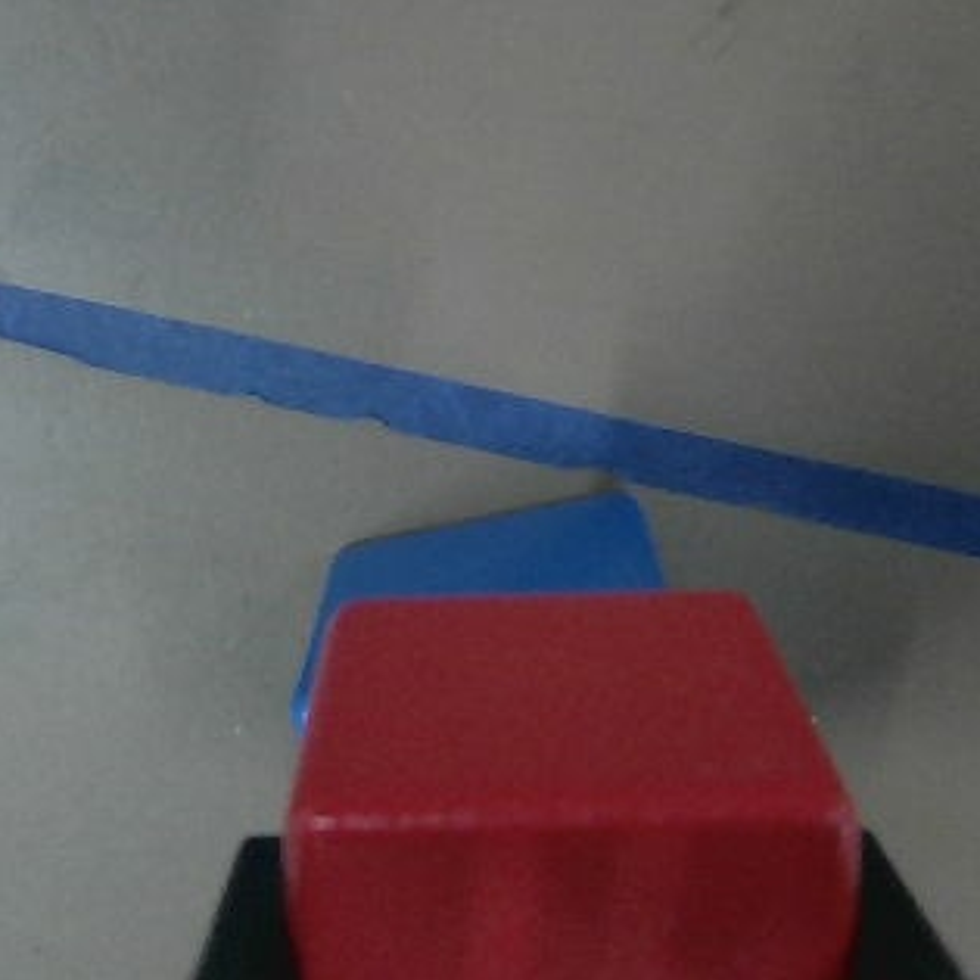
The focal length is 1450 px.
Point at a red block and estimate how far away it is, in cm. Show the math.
Location: (574, 838)
Edges: (287, 864), (857, 864)
Span in pixels = 857 - 287 = 570 px
Physical span: about 5.0 cm
Depth = focal length * physical span / span in pixels = 1450 * 5.0 / 570 = 12.7 cm
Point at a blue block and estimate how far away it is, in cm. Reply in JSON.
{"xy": [586, 542], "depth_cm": 20.7}
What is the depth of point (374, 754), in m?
0.136
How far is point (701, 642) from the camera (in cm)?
15.8
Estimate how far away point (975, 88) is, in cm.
20.5
